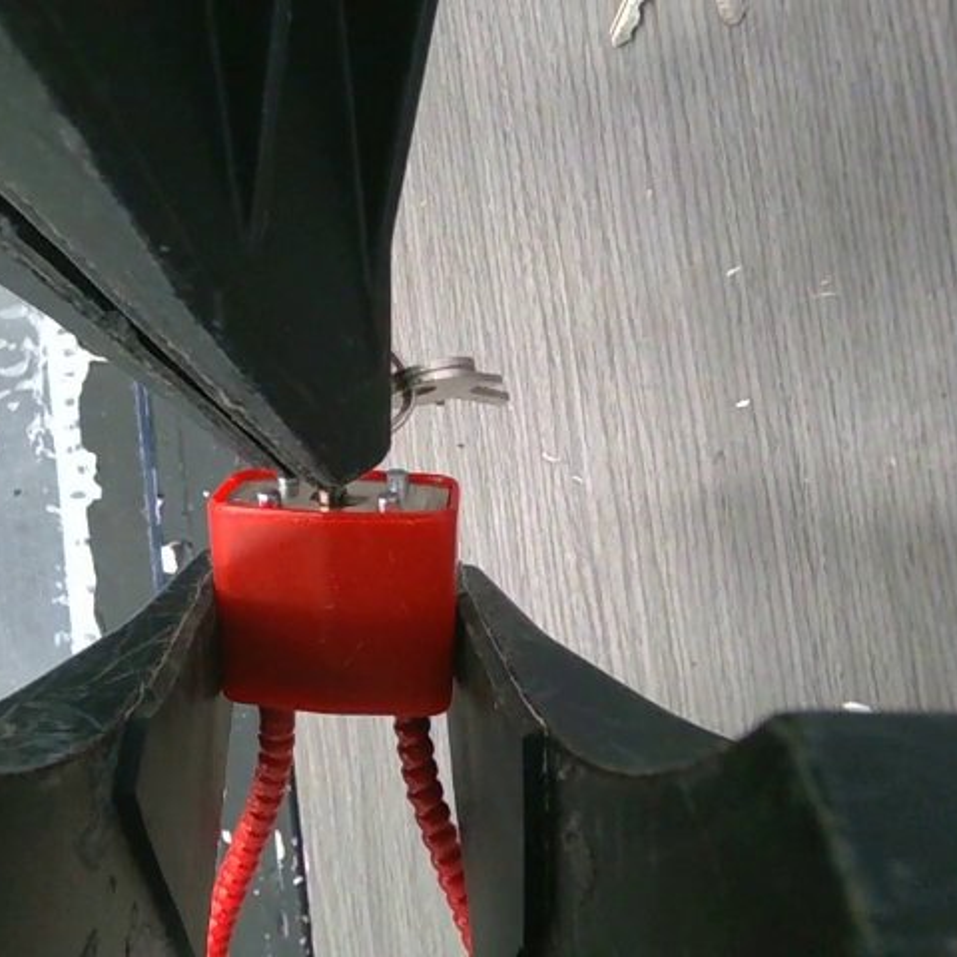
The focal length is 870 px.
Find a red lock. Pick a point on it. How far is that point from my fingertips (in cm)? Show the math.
Where the fingertips would meet: pixel (344, 579), depth ~ 14.9 cm
Red lock: pixel (335, 577), depth ~ 11.4 cm
Forward = object depth - fingertip depth = 11.4 - 14.9 = -3.5 cm
Right of the fingertips ~ 0.0 cm
Down from the fingertips ~ -0.4 cm
Distance = sqrt(forward**2 + right**2 + down**2) = sqrt((-3.5)**2 + 0.0**2 + (-0.4)**2) = 3.5 cm
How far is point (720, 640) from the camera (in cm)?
22.9
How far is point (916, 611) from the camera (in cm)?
20.1
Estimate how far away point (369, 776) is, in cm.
30.2
